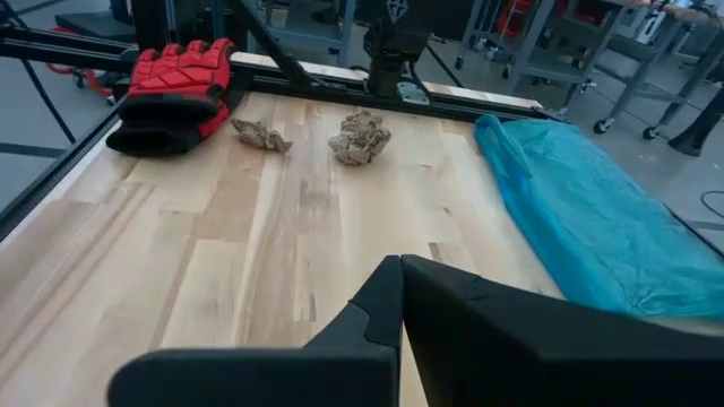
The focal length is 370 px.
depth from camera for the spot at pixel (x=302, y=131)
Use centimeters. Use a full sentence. Seen from the camera, the spot at pixel (x=302, y=131) lies at a depth of 51.9 cm.
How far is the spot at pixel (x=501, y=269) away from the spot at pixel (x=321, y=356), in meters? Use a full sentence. The Euclidean distance from the spot at pixel (x=501, y=269) to the spot at pixel (x=321, y=356) measures 0.376 m.
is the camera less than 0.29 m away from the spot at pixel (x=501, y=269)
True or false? false
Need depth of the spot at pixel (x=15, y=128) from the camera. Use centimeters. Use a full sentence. Along the camera's viewing axis, the spot at pixel (x=15, y=128) is 164.8 cm out.
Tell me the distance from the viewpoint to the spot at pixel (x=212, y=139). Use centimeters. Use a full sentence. The estimated depth of the spot at pixel (x=212, y=139) from the camera is 45.8 cm.
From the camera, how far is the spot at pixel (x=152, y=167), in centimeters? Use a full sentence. The depth of the spot at pixel (x=152, y=167) is 39.2 cm.
